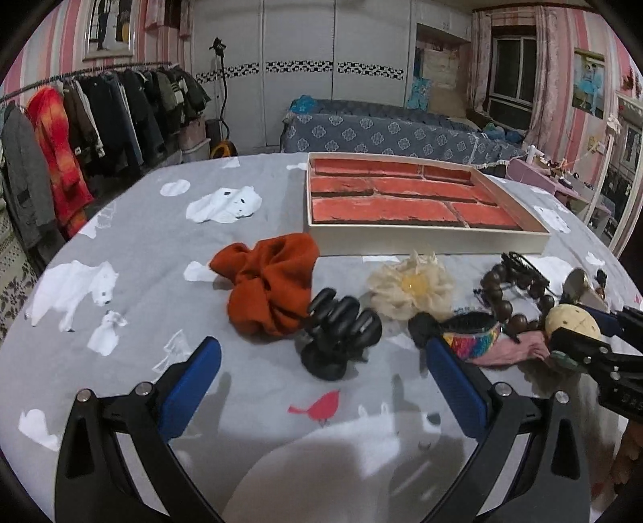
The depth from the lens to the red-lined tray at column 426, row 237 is 22.7 centimetres.
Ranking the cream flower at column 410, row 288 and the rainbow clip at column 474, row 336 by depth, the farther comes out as the cream flower.
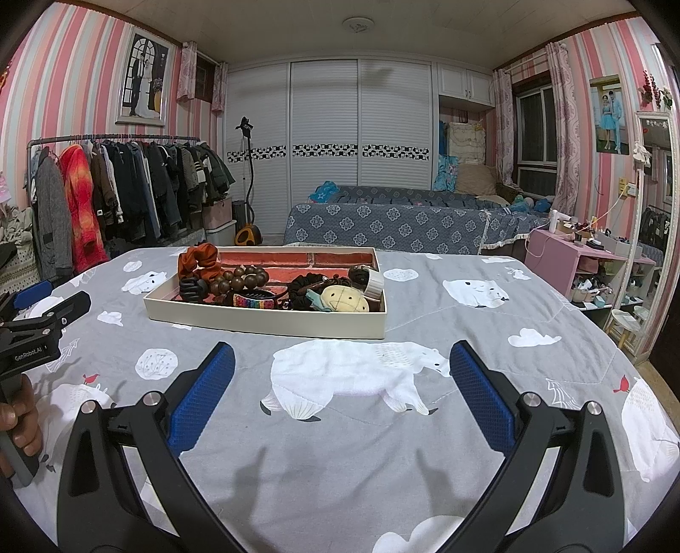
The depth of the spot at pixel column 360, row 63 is 273.3 centimetres.
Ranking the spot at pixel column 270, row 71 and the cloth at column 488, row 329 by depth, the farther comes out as the spot at pixel column 270, row 71.
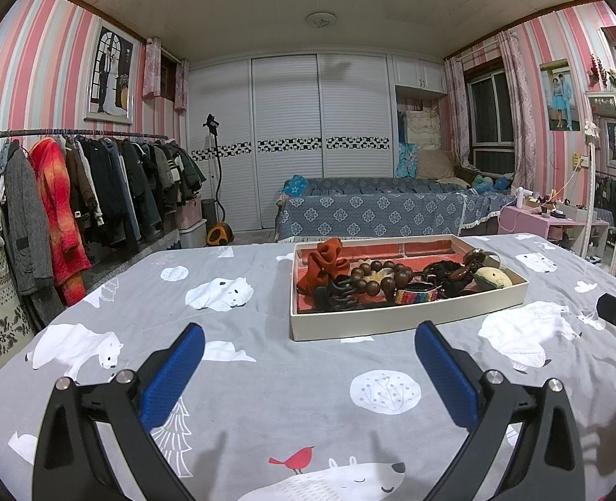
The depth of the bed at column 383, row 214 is 156.0 centimetres.
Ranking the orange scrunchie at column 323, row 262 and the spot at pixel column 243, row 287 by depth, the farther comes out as the spot at pixel column 243, row 287.
